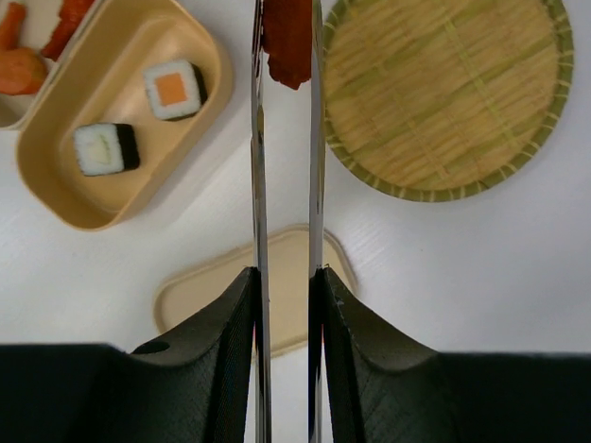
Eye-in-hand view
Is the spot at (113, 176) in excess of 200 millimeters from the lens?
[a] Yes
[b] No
[a]
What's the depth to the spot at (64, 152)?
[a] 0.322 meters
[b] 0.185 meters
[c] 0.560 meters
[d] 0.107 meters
[a]
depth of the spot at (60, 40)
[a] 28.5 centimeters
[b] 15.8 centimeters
[a]
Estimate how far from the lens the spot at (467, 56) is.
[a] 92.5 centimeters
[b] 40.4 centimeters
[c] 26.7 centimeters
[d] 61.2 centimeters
[c]
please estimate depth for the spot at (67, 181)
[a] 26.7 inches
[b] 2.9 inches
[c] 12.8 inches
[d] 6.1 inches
[c]
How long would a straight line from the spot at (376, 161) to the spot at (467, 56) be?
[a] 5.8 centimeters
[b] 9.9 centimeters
[b]
